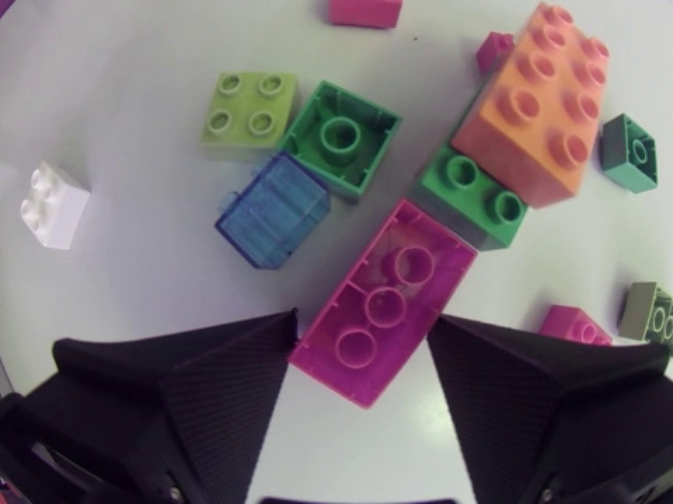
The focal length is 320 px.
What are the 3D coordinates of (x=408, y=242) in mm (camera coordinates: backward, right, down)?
(-98, 23, -3)

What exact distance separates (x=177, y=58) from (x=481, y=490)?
0.207 metres

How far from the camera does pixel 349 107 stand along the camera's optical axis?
0.103 metres

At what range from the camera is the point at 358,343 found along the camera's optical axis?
93mm

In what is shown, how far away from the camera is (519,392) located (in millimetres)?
47

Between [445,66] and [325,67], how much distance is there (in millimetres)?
56

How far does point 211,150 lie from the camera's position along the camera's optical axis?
0.358ft

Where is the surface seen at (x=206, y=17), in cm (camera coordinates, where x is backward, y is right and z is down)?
(-12.6, -7.3, -12.2)

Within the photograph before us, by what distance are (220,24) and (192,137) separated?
0.067 metres

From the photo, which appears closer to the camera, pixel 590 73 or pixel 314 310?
pixel 590 73

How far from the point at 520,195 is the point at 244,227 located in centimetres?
7.8

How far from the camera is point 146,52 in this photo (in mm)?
125

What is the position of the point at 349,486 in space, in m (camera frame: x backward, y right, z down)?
(-0.114, 0.003, 0.105)

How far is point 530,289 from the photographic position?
119 millimetres

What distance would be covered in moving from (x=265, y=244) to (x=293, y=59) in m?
0.090

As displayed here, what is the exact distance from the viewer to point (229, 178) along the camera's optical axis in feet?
0.396

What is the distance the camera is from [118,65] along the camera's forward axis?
0.408 feet

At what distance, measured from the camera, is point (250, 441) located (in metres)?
0.071

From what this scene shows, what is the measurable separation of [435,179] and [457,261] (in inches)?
1.15

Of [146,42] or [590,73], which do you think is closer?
[590,73]

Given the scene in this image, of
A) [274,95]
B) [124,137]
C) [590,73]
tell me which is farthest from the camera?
[124,137]

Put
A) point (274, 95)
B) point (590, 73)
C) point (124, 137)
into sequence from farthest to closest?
point (124, 137)
point (274, 95)
point (590, 73)
